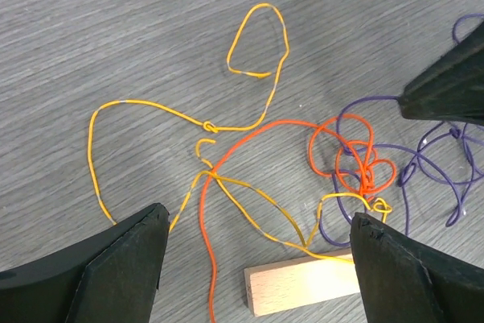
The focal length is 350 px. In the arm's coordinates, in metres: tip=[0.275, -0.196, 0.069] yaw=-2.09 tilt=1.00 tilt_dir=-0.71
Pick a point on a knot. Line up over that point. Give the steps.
Knot: at (207, 125)
Spot straight below the gripper: (232, 216)
Gap right in the picture ≈ -0.016 m
Gap up in the picture ≈ 0.052 m
Picture right, in the arm's axes = (cos(yaw), sin(yaw)) = (cos(-2.09), sin(-2.09)) = (-0.496, -0.868)
Picture up, in the arm's axes = (-sin(yaw), cos(yaw)) = (0.868, -0.496)
Move = gap right × picture right + gap up × picture up = -0.016 × (-0.496, -0.868) + 0.052 × (0.868, -0.496) = (0.053, -0.012) m
Target = tip + move = (0.275, -0.196) + (0.053, -0.012) = (0.328, -0.208) m
Length of the move = √(0.053² + (-0.012)²) = 0.054 m
Lined up to begin with (within 0.02 m)? 0.054 ≥ 0.02, so no
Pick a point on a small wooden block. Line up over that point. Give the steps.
Small wooden block: at (294, 283)
Spot straight below the gripper: (232, 216)
Gap right in the picture ≈ 0.034 m
Gap up in the picture ≈ -0.037 m
Picture right, in the arm's axes = (cos(yaw), sin(yaw)) = (cos(-2.09), sin(-2.09)) = (-0.496, -0.868)
Picture up, in the arm's axes = (-sin(yaw), cos(yaw)) = (0.868, -0.496)
Move = gap right × picture right + gap up × picture up = 0.034 × (-0.496, -0.868) + (-0.037) × (0.868, -0.496) = (-0.049, -0.011) m
Target = tip + move = (0.275, -0.196) + (-0.049, -0.011) = (0.226, -0.207) m
Length of the move = √((-0.049)² + (-0.011)²) = 0.050 m
Lined up to begin with (within 0.02 m)? 0.050 ≥ 0.02, so no
